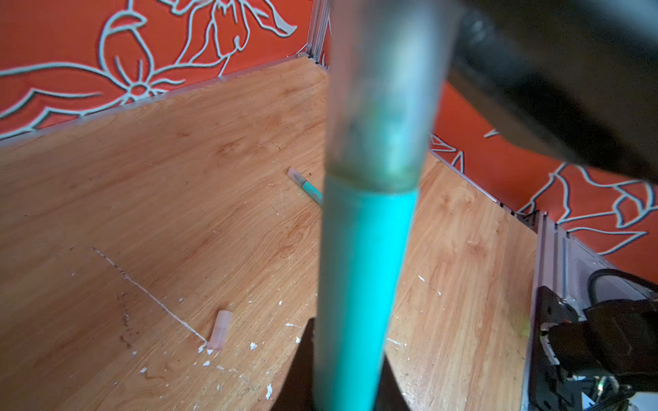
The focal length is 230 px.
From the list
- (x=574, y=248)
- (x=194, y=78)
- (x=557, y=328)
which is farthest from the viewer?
(x=574, y=248)

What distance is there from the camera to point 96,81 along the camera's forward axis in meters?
0.357

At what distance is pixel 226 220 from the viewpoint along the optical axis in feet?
1.076

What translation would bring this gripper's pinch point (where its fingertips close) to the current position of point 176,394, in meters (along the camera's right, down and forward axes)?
(-0.152, 0.127, 0.128)

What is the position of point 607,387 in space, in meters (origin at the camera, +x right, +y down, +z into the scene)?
(0.395, 0.259, 0.335)

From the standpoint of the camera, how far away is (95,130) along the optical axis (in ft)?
1.123

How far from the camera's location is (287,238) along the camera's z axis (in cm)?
34.0

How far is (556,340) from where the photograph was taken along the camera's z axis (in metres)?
0.340

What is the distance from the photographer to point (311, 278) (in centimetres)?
31.8

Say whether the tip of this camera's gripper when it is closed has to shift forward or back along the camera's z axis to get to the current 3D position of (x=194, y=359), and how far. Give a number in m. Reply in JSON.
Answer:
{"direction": "forward", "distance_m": 0.145}

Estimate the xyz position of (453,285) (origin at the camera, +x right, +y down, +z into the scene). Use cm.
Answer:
(19.3, 13.4, 37.6)

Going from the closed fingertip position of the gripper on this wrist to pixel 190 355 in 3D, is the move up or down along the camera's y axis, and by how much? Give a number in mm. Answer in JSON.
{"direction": "down", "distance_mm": 103}

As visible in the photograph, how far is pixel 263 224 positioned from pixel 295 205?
59 mm

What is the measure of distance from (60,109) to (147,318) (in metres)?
0.337

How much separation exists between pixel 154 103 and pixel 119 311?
1.053 feet

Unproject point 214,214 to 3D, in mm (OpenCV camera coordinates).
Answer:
(-171, 23, 327)

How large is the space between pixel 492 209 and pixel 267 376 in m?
0.520

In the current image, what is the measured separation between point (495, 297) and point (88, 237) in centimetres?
58.0

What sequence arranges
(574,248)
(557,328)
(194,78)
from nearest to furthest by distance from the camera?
(557,328) → (194,78) → (574,248)

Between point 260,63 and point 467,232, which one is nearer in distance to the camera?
point 467,232

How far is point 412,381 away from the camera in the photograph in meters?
0.285

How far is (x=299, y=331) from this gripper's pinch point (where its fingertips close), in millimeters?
215

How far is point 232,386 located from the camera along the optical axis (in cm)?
23.7

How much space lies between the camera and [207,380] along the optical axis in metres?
0.234

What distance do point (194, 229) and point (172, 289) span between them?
7.3 centimetres

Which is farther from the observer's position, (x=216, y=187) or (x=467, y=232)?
(x=467, y=232)
